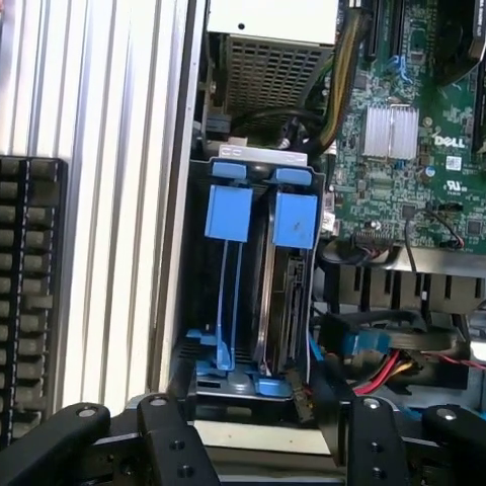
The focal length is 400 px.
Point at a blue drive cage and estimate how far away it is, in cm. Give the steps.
Location: (224, 257)
Opposite edges: (235, 398), (258, 162)
Apparent size = √((258 - 235)² + (398 - 162)²) = 237 px
Real size ≈ 12.0 cm
Distance from the camera = focal length · real size / apparent size = 400 · 12.0 / 237 = 20.3 cm
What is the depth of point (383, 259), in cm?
34.9
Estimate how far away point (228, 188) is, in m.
0.20
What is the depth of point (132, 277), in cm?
35.8
